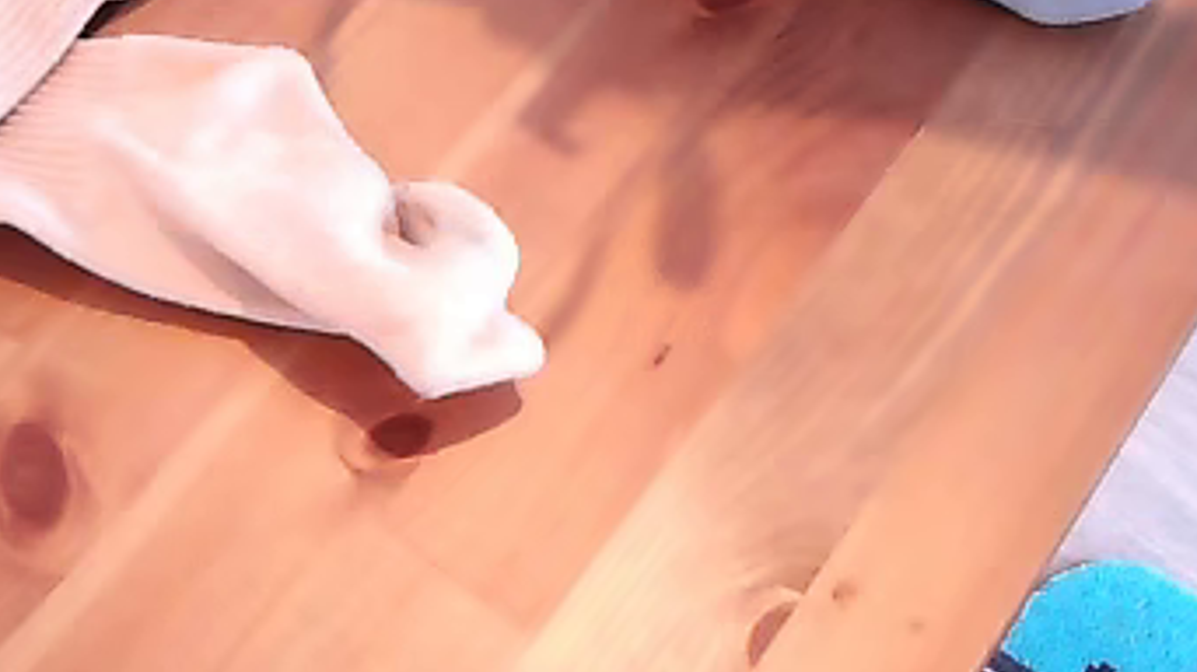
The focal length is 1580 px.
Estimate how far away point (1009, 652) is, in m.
1.13
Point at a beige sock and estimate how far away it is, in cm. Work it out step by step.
Location: (194, 173)
Opposite edges: (11, 114), (515, 273)
Size in pixels = √((515 − 11)² + (273 − 114)²) = 528 px
Physical size ≈ 13.2 cm
Depth = focal length × physical size / size in pixels = 1580 × 13.2 / 528 = 39.5 cm
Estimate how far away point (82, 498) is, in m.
0.36
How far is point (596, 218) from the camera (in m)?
0.40
